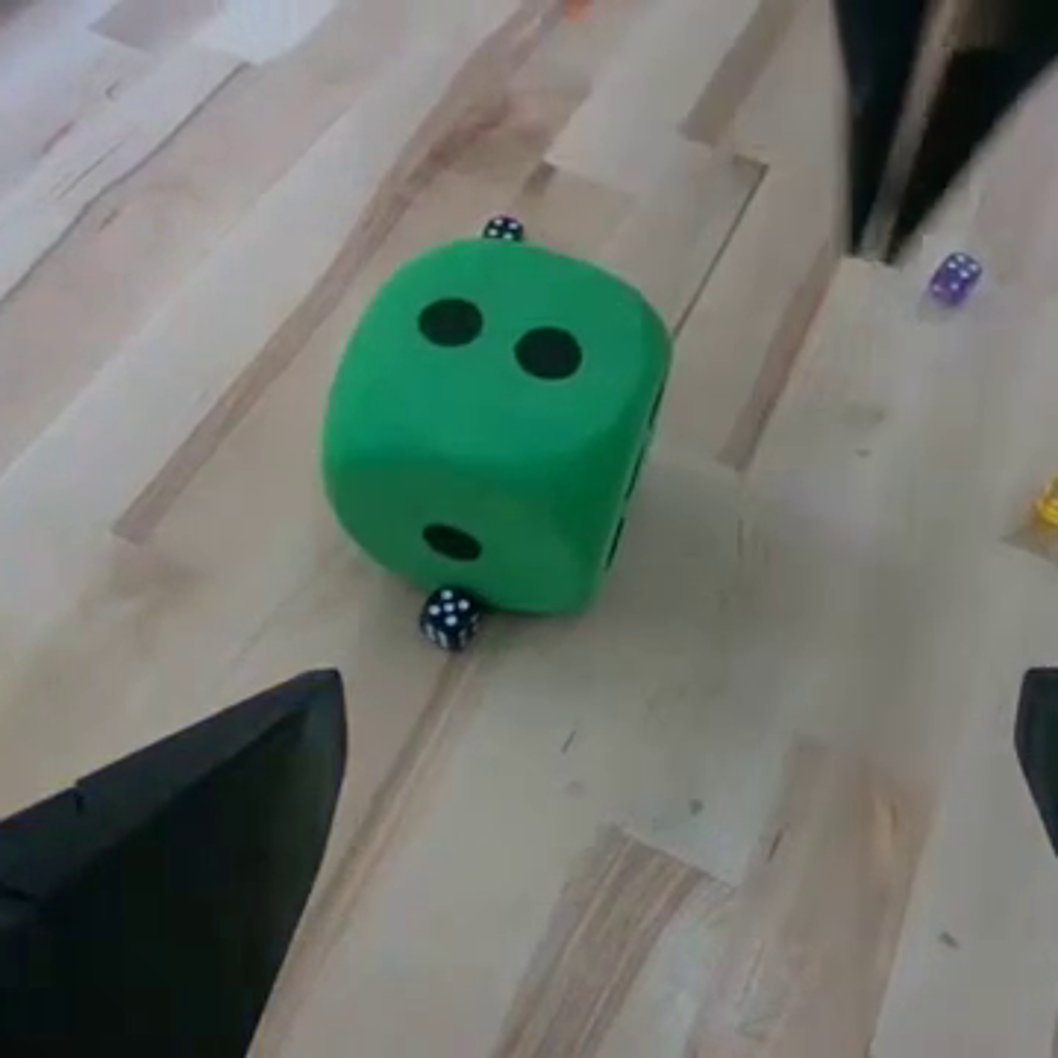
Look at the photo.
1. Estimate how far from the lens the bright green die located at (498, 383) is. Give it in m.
0.235 meters
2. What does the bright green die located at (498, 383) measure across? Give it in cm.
7.8 centimeters
